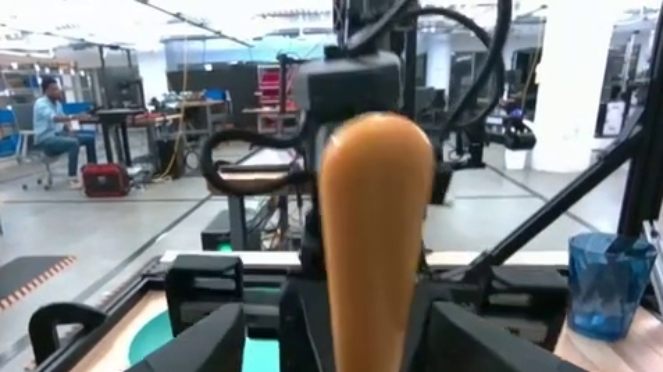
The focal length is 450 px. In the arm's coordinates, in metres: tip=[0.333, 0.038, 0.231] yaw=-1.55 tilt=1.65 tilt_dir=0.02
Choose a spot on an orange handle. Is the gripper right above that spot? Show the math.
Orange handle: pixel (377, 165)
Going straight down, the gripper lands at: (343, 343)
Error right in the picture ≈ 0.006 m
Error up in the picture ≈ -0.022 m (measured parallel to the ground, though from here the point appears above the landing spot)
Picture right, in the arm's axes = (cos(yaw), sin(yaw)) = (cos(-1.55), sin(-1.55)) = (0.021, -1.000)
Picture up, in the arm's axes = (-sin(yaw), cos(yaw)) = (1.000, 0.021)
Move = error right × picture right + error up × picture up = 0.006 × (0.021, -1.000) + (-0.022) × (1.000, 0.021) = (-0.022, -0.006) m
New position = tip + move = (0.333, 0.038) + (-0.022, -0.006) = (0.311, 0.032) m
Length of the move = √((-0.022)² + (-0.006)²) = 0.023 m
Lined up (within 0.02 m)? 0.023 ≥ 0.02, so no
